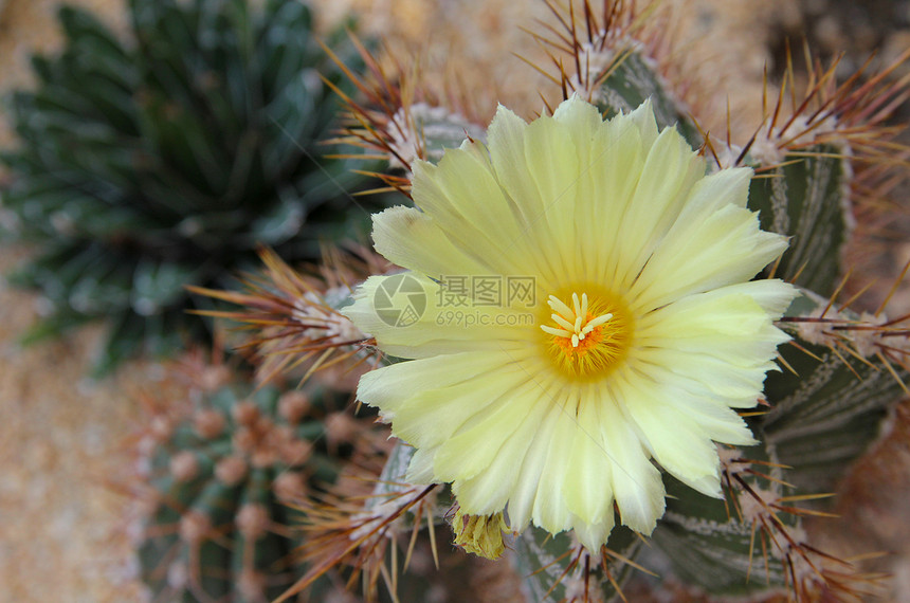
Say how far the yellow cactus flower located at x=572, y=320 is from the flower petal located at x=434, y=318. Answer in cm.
2.6 centimeters
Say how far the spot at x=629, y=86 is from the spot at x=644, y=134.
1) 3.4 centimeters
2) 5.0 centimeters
1
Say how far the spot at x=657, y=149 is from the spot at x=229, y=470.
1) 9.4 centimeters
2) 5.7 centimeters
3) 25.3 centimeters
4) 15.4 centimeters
4
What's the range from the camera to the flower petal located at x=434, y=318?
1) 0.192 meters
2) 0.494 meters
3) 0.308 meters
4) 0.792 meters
1
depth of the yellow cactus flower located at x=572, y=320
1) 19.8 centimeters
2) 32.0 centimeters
1
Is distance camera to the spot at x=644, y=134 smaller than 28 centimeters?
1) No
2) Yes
2
